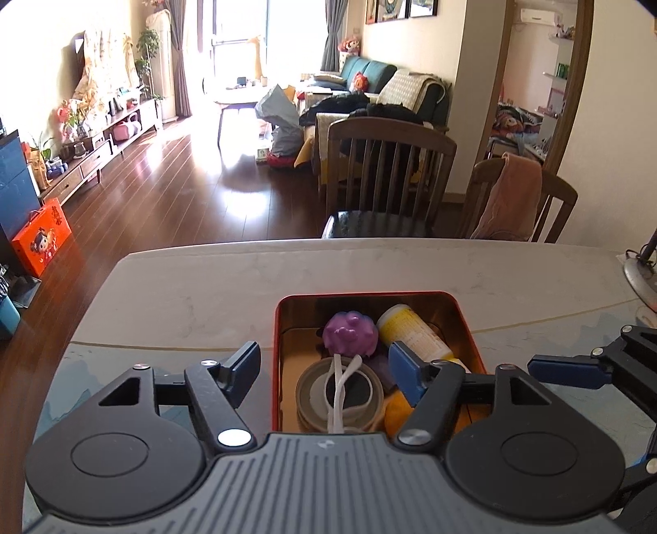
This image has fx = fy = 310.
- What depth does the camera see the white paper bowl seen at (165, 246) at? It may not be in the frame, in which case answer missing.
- missing
